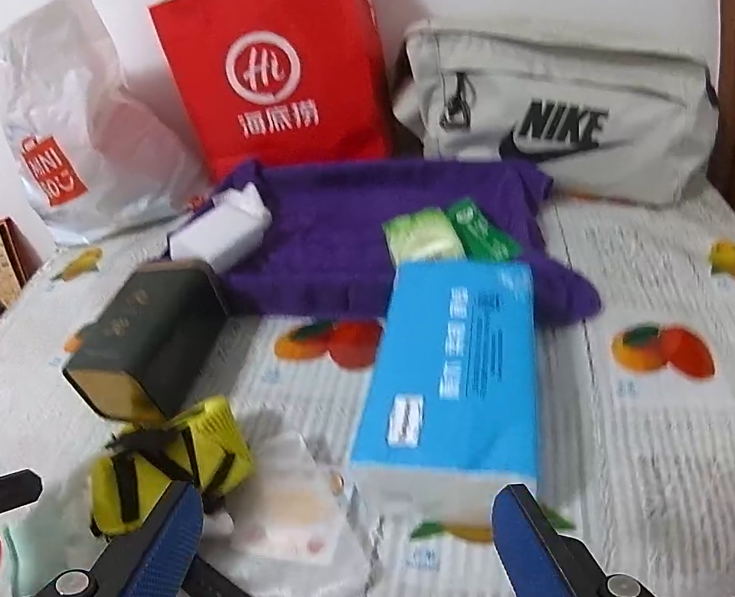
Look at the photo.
How far away from the viewer does the point at [658, 30] sit? Answer: 47.6 cm
How far away from the viewer does the point at [524, 178] sit? Answer: 43.9 cm
How far away from the viewer does the point at [706, 504] sit? Answer: 19.9 cm
How far away from the viewer does the point at [238, 363] sit? Answer: 34.8 cm
How far away from the viewer does the point at [96, 578] sit? Answer: 6.4 cm
How far away from the viewer does the point at [9, 340] sit? Answer: 44.6 cm
how far away is the point at [675, 204] from the camera in this shot Answer: 44.2 cm
